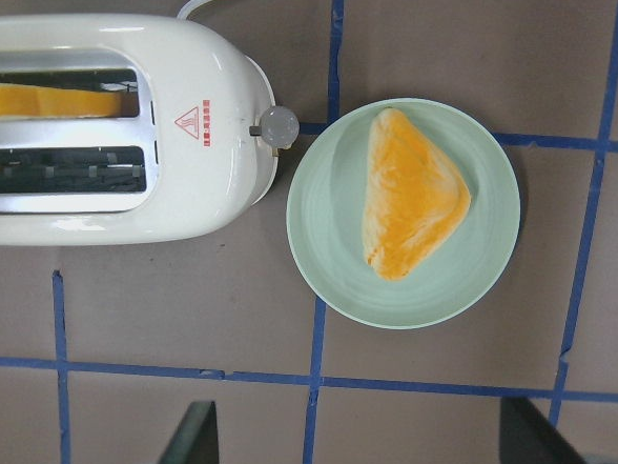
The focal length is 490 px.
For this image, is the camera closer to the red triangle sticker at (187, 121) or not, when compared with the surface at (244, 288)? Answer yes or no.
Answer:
yes
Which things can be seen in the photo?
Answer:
There is a white toaster, a pale green plate, an orange and cream bread-like piece on the plate, a yellow-orange item in a toaster slot, blue lines on the surface, and dark gripper tips at the bottom edge.
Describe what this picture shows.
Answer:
Seen from above, a white toaster with something yellow-orange in one slot sits beside a pale green plate holding an orange and cream bread-like piece, on a brownish surface marked with blue lines.
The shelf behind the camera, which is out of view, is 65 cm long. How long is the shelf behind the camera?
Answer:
The shelf behind the camera is 65 cm long.
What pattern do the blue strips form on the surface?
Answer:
The blue strips cross each other to form a grid.
